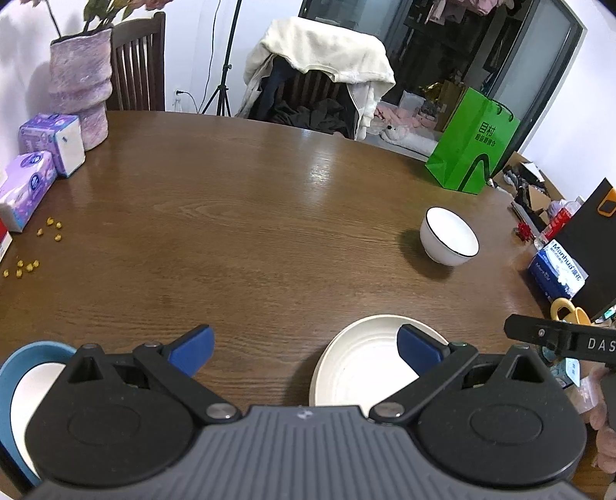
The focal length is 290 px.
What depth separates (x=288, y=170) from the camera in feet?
1.72

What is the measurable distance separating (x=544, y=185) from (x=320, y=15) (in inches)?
96.98

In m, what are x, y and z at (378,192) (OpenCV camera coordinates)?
(0.146, -0.130, 0.562)

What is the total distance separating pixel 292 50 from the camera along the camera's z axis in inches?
39.78

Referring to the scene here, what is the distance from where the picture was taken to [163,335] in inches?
10.81

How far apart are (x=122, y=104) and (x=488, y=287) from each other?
1076mm

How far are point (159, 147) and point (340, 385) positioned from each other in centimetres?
50.9

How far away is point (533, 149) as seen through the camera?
6.665 feet

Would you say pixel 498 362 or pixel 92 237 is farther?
pixel 92 237

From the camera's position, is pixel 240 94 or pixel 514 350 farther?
pixel 240 94

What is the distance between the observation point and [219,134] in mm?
555

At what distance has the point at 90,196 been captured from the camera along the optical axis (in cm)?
35.9

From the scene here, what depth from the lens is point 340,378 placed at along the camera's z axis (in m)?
0.28

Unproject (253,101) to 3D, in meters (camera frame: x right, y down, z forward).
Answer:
(-0.247, -0.725, 1.187)

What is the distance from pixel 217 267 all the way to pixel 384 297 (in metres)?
0.23

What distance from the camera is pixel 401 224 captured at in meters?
0.52

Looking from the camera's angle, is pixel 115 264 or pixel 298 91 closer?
pixel 115 264

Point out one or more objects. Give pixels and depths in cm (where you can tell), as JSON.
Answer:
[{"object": "purple vase", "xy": [79, 85]}, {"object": "white bowl", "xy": [449, 240]}, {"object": "cream plate", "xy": [362, 369], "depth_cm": 29.3}]
